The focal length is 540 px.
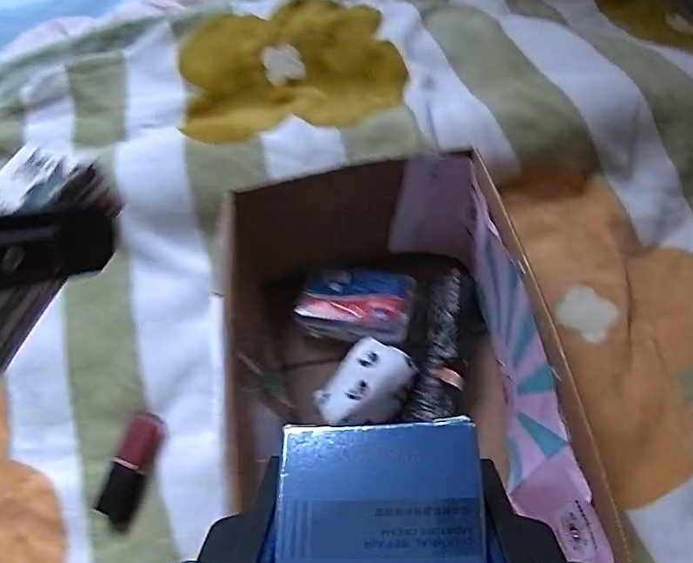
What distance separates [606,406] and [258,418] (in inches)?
8.62

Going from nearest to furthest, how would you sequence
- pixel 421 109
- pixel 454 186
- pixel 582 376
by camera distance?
pixel 582 376
pixel 454 186
pixel 421 109

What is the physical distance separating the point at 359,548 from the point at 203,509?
281 millimetres

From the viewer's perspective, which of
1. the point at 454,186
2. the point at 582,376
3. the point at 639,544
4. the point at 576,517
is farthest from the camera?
the point at 454,186

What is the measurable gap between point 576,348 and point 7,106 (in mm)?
707

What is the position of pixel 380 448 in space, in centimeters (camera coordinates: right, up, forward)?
(0.6, -3.0, 9.3)

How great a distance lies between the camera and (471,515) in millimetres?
83

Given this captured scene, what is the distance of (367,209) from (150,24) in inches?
18.07

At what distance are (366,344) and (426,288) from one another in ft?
0.229

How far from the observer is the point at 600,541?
199mm

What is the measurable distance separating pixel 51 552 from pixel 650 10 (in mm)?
898

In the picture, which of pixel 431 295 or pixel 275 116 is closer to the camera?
pixel 431 295

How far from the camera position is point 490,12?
518 mm

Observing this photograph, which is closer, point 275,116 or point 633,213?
point 633,213

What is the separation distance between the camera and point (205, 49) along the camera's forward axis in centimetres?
55.8

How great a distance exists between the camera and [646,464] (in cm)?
28.6

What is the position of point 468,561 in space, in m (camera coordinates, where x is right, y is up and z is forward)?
(0.020, -0.046, 0.078)

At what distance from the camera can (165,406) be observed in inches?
14.67

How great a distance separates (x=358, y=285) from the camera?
377mm

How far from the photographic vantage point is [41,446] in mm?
367

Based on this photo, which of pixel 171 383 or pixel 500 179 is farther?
pixel 500 179

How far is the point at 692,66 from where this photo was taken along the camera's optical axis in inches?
16.69

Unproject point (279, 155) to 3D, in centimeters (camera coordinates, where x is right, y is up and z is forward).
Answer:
(-5.7, 10.6, 44.3)
